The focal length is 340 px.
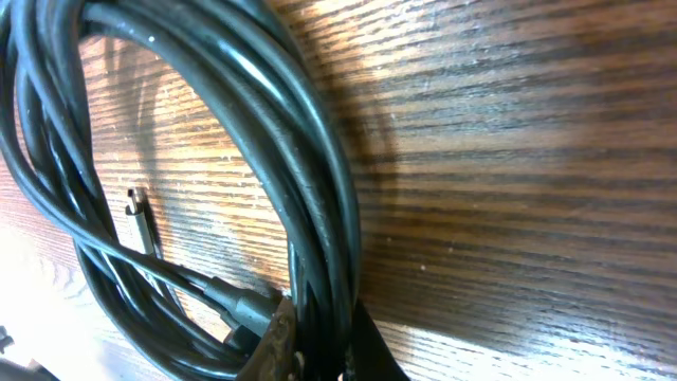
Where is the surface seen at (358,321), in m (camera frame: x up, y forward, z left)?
(-0.030, 0.077, -0.005)

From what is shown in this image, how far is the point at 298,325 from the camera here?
0.244 feet

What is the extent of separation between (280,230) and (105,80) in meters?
0.085

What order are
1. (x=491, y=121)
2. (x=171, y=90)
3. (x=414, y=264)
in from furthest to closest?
(x=171, y=90)
(x=414, y=264)
(x=491, y=121)

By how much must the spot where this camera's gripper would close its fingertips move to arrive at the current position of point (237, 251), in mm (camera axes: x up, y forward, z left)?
(13, 26, 34)

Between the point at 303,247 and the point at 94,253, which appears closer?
the point at 303,247

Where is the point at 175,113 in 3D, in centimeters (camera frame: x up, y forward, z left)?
(2.4, 10.8, 5.1)

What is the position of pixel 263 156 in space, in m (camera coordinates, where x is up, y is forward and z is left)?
(0.007, 0.072, 0.015)

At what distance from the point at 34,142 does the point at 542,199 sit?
0.143m

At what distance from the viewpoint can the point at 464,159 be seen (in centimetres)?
6.6

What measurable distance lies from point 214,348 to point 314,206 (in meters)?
0.076

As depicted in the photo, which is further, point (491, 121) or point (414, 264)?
point (414, 264)

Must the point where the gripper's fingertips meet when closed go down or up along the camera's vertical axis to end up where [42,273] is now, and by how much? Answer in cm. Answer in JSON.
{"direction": "down", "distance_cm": 3.8}

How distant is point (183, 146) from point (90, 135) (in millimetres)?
31

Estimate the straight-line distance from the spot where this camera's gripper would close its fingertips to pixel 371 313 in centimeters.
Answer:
1.1

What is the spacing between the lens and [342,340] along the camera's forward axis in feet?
0.249

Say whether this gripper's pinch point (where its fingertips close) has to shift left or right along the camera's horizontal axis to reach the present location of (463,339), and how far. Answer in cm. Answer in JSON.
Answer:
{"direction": "right", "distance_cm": 3.2}

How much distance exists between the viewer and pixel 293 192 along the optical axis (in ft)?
0.240

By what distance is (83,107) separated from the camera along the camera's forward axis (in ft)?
0.349

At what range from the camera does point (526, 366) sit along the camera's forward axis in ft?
0.255

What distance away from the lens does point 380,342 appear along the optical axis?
0.067 m

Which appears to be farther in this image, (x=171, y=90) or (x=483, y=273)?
(x=171, y=90)

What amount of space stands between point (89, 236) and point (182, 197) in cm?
3.1

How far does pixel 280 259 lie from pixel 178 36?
0.223 feet

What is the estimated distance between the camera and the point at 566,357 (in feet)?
0.235

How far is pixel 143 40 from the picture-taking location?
0.082m

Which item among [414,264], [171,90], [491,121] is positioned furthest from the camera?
[171,90]
